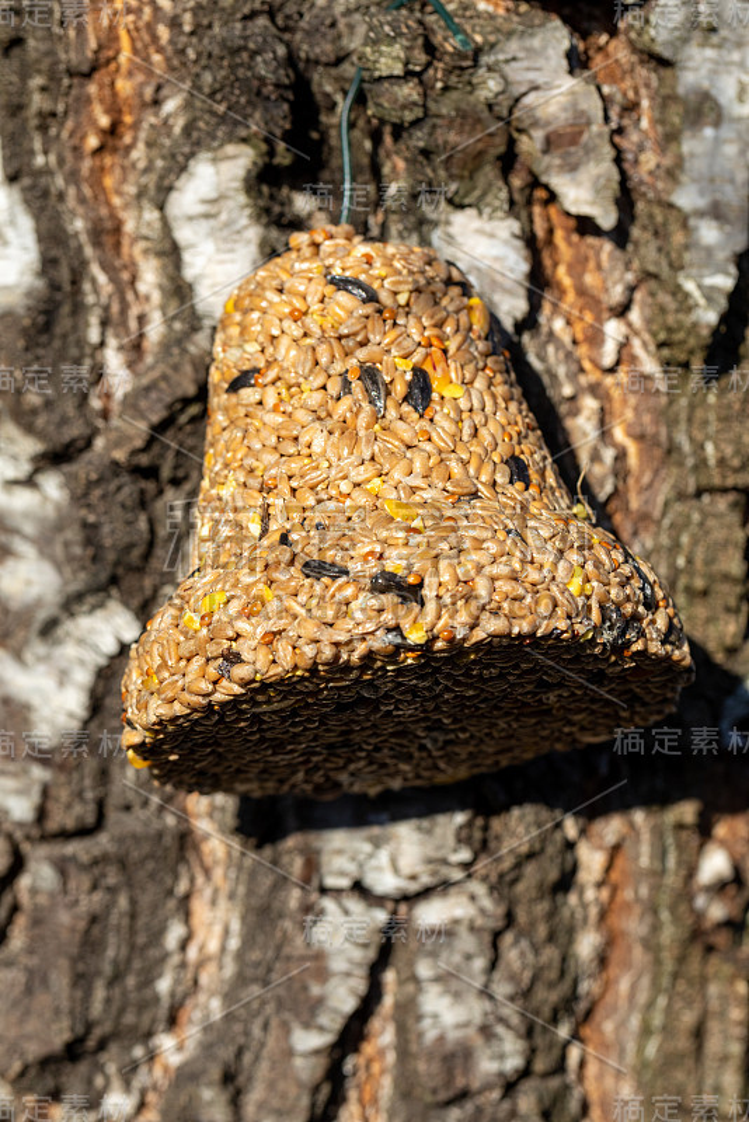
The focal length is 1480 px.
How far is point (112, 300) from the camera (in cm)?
35.7
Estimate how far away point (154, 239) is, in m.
0.350
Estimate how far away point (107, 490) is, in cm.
35.5
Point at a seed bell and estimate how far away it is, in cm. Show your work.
Position in the image: (383, 554)
Endpoints: (324, 230), (425, 781)
Span in pixels = sqrt((425 - 324)**2 + (781 - 230)**2) = 560 px
True span ~ 10.8 cm
Distance from the camera = focal length * true span / span in pixels = 1480 * 10.8 / 560 = 28.5 cm
